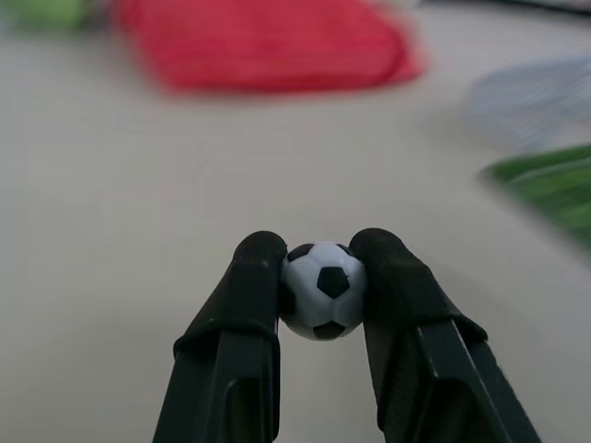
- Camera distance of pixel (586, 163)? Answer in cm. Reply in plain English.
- The camera is separated from pixel (586, 163) by 25.3 centimeters.
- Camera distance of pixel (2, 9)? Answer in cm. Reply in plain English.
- The camera is separated from pixel (2, 9) by 32.4 centimeters.
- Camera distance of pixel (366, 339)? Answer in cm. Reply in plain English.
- The camera is separated from pixel (366, 339) by 8.1 centimeters.
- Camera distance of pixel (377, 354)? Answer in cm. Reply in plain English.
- The camera is separated from pixel (377, 354) by 7.4 centimeters.
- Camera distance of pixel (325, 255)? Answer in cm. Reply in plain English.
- The camera is separated from pixel (325, 255) by 8.3 centimeters.
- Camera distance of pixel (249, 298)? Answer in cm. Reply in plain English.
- The camera is separated from pixel (249, 298) by 6.8 centimeters.
